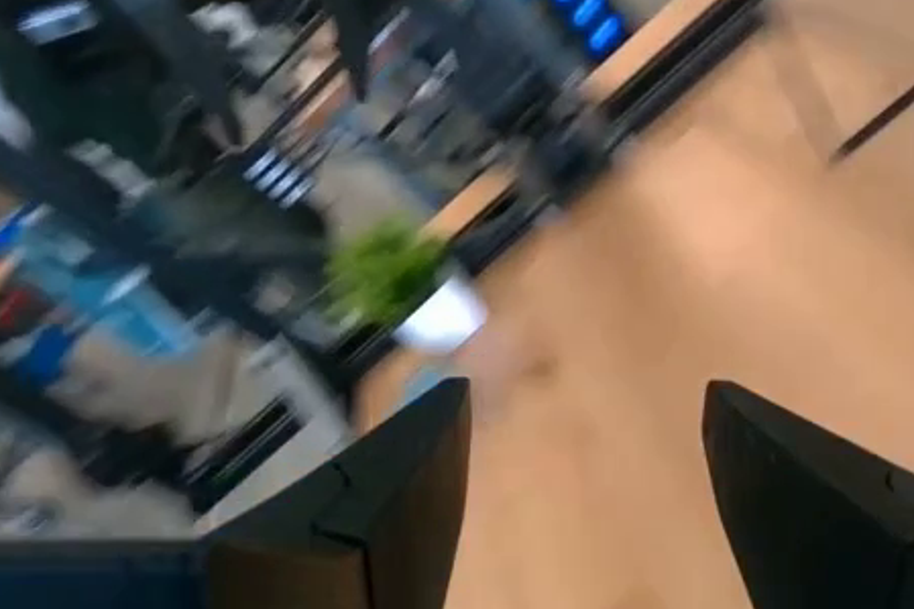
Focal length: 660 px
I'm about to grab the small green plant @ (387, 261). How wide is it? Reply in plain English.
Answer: Probably around 3.7 in.
